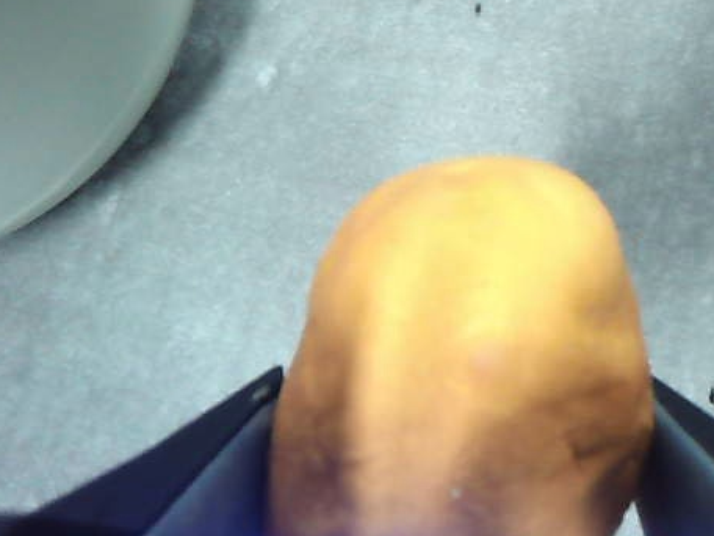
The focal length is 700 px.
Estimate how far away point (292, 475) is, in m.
0.099
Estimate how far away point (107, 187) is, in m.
0.284
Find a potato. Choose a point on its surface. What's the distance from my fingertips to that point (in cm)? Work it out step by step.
Where the fingertips would meet: at (455, 384), depth ≈ 13.4 cm
Potato: at (468, 344), depth ≈ 8.7 cm
Ahead = object depth - fingertip depth = 8.7 - 13.4 = -4.7 cm
Right of the fingertips ≈ 0.2 cm
Down from the fingertips ≈ -1.4 cm
Total distance = √(ahead² + right² + down²) = √((-4.7)² + 0.2² + (-1.4)²) = 4.9 cm
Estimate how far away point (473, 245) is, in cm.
9.3
